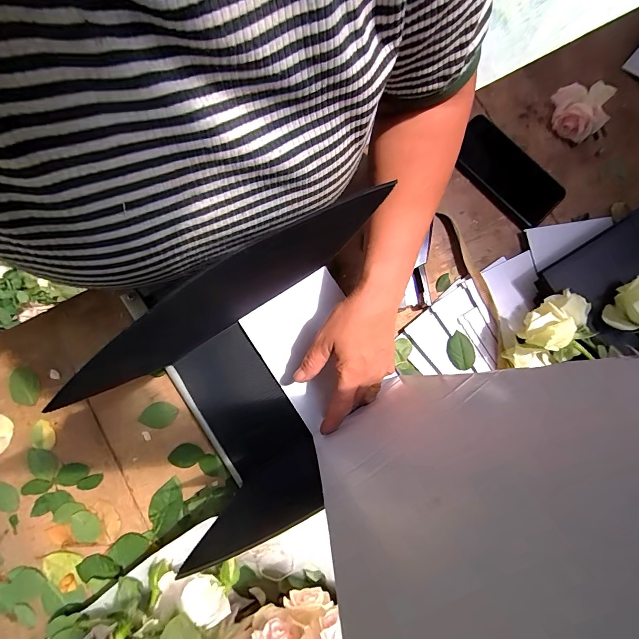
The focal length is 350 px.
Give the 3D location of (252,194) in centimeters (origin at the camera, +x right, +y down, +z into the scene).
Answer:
(-4.2, -7.7, 22.0)

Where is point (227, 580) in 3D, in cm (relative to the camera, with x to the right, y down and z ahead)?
(-8.8, 25.1, 34.1)

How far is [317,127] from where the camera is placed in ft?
0.701

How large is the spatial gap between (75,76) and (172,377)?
0.320 metres

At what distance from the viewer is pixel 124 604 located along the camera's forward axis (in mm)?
353

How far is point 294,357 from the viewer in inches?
15.96

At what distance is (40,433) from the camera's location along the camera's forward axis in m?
0.404

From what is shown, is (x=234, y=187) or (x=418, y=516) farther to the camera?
(x=418, y=516)

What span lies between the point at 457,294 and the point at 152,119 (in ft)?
1.267

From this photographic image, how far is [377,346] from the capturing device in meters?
0.335

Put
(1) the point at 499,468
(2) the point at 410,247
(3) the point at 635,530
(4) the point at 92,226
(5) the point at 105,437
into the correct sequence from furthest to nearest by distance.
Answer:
1. (5) the point at 105,437
2. (2) the point at 410,247
3. (1) the point at 499,468
4. (3) the point at 635,530
5. (4) the point at 92,226

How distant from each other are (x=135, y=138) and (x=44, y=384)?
376 millimetres

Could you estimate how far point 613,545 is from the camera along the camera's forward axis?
223 mm

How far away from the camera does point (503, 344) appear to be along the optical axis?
0.428 m

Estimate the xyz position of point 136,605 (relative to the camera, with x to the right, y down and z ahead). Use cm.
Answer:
(-18.3, 28.5, 35.3)

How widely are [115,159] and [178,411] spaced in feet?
1.048

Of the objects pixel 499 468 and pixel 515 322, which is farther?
pixel 515 322

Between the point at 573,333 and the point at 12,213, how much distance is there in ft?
1.506

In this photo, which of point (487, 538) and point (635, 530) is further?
point (487, 538)

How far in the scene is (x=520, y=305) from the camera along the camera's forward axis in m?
0.445

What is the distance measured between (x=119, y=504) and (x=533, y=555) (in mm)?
410

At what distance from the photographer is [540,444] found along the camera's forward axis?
0.238 m

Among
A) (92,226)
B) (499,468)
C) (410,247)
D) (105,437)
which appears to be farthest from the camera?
(105,437)
